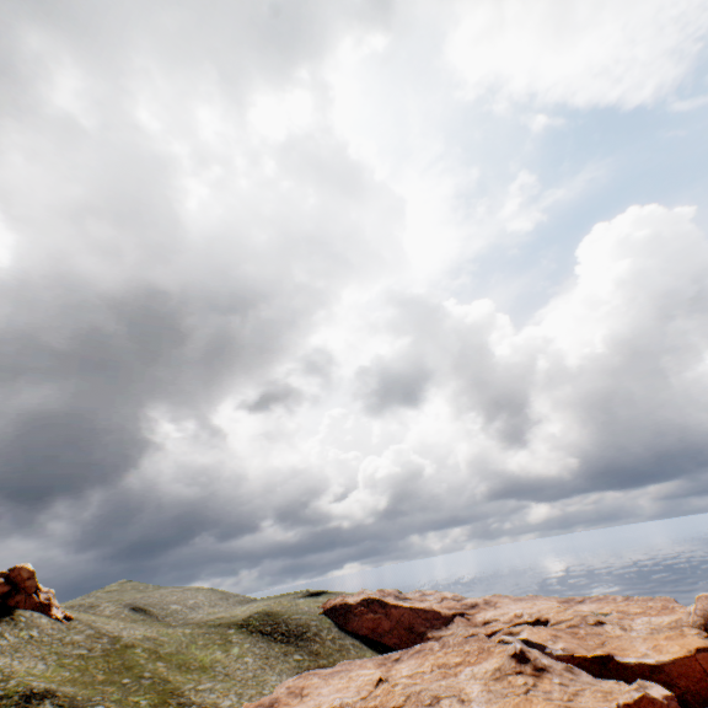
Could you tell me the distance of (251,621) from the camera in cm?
7139

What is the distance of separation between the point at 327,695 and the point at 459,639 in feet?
75.1

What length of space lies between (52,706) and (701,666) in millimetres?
77323

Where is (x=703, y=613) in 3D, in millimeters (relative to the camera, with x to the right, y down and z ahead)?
(57953, 43466, 61231)

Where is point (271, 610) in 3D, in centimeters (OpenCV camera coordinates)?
(-1610, 5149, 7712)

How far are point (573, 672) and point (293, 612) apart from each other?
50.7 meters

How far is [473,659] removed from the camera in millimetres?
53616

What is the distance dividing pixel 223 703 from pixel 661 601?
273ft

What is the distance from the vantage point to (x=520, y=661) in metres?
47.8

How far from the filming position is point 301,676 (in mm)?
54012

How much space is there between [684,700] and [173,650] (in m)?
70.4

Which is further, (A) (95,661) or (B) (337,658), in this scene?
(B) (337,658)

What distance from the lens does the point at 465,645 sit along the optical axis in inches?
2265

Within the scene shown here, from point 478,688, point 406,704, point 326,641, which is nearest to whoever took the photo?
point 406,704

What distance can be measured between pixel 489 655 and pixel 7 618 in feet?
232

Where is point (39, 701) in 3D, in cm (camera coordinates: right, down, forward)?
(-3537, 3976, 4487)

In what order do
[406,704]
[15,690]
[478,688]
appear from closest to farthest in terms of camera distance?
1. [406,704]
2. [478,688]
3. [15,690]

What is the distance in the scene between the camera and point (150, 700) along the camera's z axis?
156 ft

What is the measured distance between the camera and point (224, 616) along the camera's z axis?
79.5m

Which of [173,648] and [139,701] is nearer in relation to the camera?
[139,701]

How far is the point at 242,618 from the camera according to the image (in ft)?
238

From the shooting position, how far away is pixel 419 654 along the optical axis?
190 ft

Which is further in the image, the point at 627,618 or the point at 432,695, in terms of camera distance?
the point at 627,618
